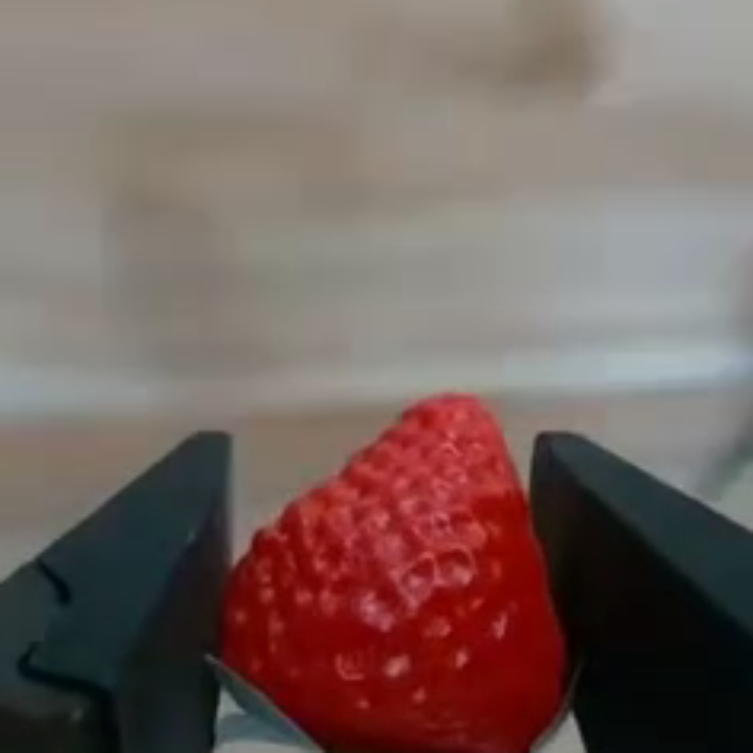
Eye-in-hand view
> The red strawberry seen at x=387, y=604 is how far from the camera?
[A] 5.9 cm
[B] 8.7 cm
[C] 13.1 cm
B
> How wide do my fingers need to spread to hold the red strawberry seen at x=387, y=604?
2.7 cm
